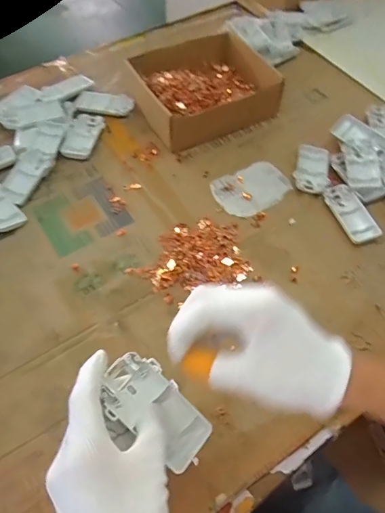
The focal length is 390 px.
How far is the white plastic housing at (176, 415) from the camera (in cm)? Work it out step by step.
Opposite edges: (111, 363), (197, 463)
Physical size ≈ 10.5 cm
Apparent size = sqrt((197 - 111)^2 + (463 - 363)^2) = 132 px
Distance = focal length * physical size / apparent size = 390 * 10.5 / 132 = 31.0 cm
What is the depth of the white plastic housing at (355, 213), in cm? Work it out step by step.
Opposite edges: (331, 185), (369, 241)
Physical size ≈ 9.9 cm
Apparent size = sqrt((369 - 331)^2 + (241 - 185)^2) = 68 px
Distance = focal length * physical size / apparent size = 390 * 9.9 / 68 = 56.8 cm
